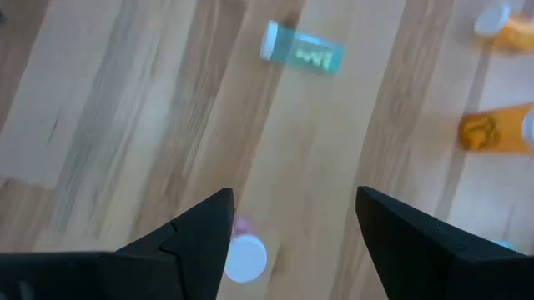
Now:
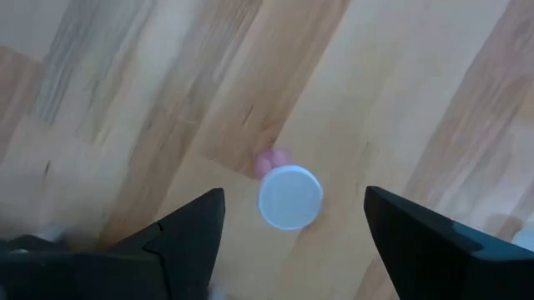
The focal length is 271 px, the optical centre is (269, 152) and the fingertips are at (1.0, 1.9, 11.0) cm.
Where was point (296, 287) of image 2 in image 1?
out of view
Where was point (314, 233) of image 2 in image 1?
[280, 277]
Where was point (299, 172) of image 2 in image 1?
[252, 242]
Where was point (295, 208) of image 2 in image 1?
[249, 266]
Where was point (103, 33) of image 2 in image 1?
[97, 159]
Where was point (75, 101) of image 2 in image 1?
[81, 211]
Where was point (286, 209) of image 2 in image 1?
[243, 268]
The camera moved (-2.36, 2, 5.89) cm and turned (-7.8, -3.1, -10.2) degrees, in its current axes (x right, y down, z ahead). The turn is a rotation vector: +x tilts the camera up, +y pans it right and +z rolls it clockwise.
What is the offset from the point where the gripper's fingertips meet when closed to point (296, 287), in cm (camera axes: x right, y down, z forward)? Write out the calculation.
In image 1: out of view, so can't triangulate
Estimated depth ~ 18.6 cm
Right of the camera = (x - centre x) * depth / focal length = (296 - 269) * 18.6 / 271 = 1.9 cm
Down from the camera = (y - centre y) * depth / focal length = (287 - 152) * 18.6 / 271 = 9.3 cm
From the fingertips = (right, down, depth) - fingertips = (1.9, 9.3, 18.6) - (1.0, 1.9, 11.0) = (0.9, 7.4, 7.6) cm
If I closed now, would that point be between the fingertips? no
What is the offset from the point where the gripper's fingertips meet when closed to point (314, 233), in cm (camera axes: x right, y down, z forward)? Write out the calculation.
In image 1: (280, 277)
Lens distortion: small
Without the rotation = (280, 277) rotated by (7.8, 3.1, 10.2) degrees = (276, 236)
Parallax in x = 276 - 314 = -38 px
Pixels from centre = 276 - 269 = 7 px
Depth = (focal length * move right - pixels from centre * move ahead) / parallax = (271 * (-2.36) - 7 * 5.89) / (-38) = (-639.56 - 41.23) / (-38) = -680.79 / (-38) = 17.9 cm
Right of the camera = (x - centre x) * depth / focal length = (314 - 269) * 17.9 / 271 = 3.0 cm
Down from the camera = (y - centre y) * depth / focal length = (233 - 152) * 17.9 / 271 = 5.4 cm
From the fingertips = (right, down, depth) - fingertips = (3.0, 5.4, 17.9) - (1.0, 1.9, 11.0) = (2.0, 3.5, 6.9) cm
If I closed now, would that point be between the fingertips? no
